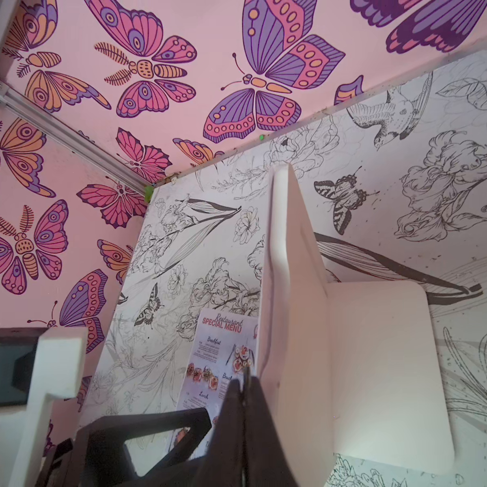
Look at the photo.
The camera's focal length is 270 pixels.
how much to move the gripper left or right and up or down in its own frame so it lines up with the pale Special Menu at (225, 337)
2.6 cm left, 21.3 cm down
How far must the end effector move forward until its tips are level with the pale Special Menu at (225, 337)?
23.7 cm
